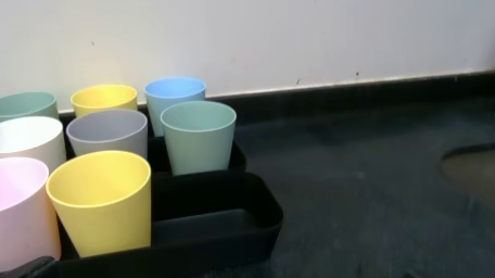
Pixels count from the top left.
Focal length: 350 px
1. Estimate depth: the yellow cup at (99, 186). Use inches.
about 11.3 in
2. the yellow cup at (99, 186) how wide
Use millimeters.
about 62 mm
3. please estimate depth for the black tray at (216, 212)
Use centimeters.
about 34.9 cm
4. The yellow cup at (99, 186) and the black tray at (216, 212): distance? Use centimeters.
about 11.8 cm
